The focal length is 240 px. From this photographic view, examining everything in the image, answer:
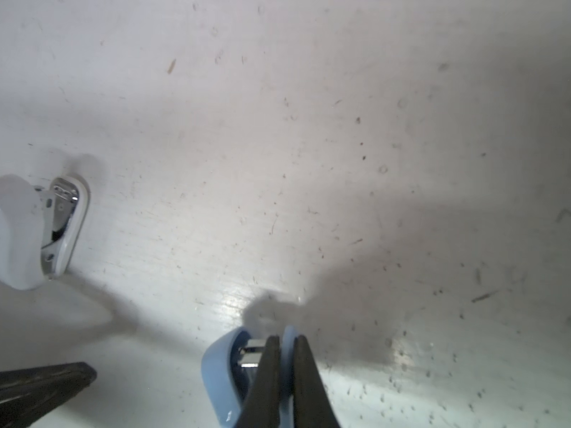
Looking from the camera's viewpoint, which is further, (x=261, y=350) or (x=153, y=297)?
(x=153, y=297)

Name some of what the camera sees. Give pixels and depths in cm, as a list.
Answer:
- blue stapler [217, 370]: 9.8 cm

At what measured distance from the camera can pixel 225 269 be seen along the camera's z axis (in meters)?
0.128

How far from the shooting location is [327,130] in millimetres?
115

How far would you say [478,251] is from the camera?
0.103 meters

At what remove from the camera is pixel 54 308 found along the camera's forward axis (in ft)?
0.508

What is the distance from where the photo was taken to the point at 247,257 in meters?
0.125

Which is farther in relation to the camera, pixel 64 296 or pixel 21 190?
pixel 64 296

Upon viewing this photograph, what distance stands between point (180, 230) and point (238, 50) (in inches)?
3.70

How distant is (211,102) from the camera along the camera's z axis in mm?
126

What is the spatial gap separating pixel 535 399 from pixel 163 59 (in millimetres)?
232

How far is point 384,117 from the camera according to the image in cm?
10.9

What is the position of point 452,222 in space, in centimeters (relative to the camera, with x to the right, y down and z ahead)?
(7.3, 0.3, 10.5)

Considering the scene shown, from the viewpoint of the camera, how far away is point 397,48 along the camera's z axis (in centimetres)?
10.7

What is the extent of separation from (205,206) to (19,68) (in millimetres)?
157

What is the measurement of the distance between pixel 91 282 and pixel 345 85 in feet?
0.585

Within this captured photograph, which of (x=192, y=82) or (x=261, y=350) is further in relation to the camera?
(x=192, y=82)

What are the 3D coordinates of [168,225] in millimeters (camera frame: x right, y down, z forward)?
(-65, 6, 134)
